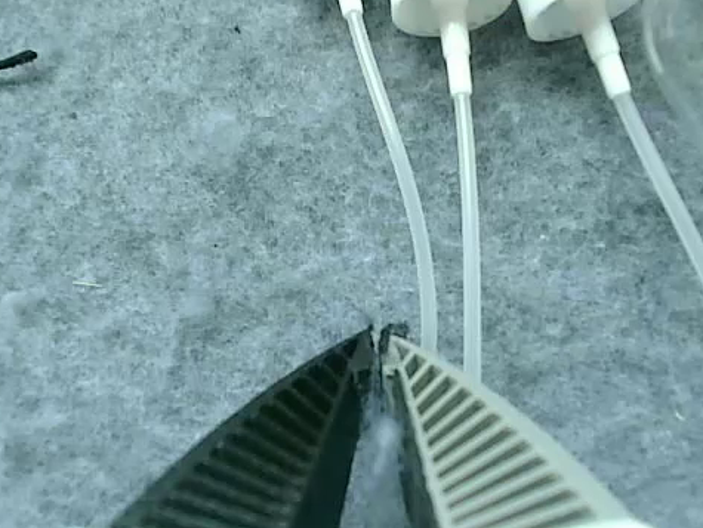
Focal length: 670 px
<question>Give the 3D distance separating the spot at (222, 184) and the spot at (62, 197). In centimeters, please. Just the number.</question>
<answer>3.9</answer>
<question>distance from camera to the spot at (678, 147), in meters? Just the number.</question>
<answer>0.125</answer>
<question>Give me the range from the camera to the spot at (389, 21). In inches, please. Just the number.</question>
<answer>5.5</answer>
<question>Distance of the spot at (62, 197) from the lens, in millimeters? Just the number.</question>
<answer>157</answer>
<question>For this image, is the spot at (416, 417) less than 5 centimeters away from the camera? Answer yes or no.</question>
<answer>No</answer>
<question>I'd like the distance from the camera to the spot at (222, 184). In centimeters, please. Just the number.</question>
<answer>14.7</answer>
